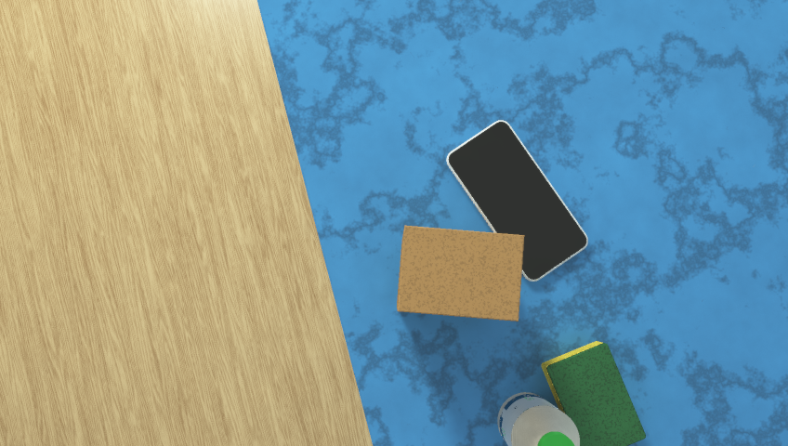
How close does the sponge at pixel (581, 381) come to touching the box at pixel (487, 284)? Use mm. 73 mm
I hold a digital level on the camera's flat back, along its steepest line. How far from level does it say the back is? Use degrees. 5°
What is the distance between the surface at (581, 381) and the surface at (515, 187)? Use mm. 206 mm
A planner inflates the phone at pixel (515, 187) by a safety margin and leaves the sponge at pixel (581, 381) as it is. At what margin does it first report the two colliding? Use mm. 80 mm
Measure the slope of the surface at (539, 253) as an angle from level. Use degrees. 0°
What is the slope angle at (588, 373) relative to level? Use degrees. 0°
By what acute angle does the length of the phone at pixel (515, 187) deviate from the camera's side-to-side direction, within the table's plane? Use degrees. 56°
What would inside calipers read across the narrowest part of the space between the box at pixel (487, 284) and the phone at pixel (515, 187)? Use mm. 9 mm
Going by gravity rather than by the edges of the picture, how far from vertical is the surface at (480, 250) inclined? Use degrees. 90°
